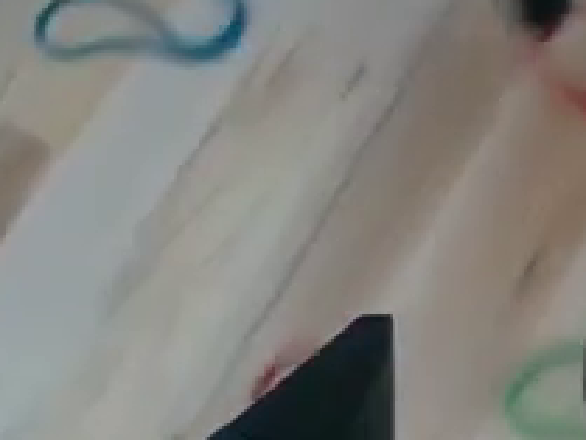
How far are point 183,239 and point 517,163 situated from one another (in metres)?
0.111

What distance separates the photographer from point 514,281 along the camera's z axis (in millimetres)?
267

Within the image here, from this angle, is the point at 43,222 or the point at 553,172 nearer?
the point at 553,172

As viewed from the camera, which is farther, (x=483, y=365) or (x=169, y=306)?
(x=169, y=306)

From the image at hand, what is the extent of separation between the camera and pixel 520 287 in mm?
266

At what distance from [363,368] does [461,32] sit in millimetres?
235

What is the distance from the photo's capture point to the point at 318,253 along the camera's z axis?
29.0cm

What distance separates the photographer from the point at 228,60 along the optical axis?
327 mm

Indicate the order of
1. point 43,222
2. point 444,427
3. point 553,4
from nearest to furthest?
point 553,4
point 444,427
point 43,222

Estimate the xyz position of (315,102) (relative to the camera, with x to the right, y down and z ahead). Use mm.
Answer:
(9, -40, 310)

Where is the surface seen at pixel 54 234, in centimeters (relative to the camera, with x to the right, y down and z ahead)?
(-7.9, 0.5, 32.2)

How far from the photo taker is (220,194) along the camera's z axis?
0.308m

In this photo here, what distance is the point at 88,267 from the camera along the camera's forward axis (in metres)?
0.313

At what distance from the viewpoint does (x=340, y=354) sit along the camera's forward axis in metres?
0.093

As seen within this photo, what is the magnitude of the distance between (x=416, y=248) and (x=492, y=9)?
0.292ft

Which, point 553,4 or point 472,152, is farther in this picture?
point 472,152

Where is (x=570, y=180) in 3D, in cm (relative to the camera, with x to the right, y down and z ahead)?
(8.6, -1.2, 27.3)

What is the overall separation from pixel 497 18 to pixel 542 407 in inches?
5.19

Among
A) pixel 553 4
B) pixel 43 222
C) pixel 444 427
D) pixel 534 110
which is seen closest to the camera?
pixel 553 4

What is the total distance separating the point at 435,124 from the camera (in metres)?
0.294

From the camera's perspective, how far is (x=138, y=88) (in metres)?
0.334

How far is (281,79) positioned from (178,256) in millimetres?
70

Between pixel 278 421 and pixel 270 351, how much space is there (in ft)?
0.680
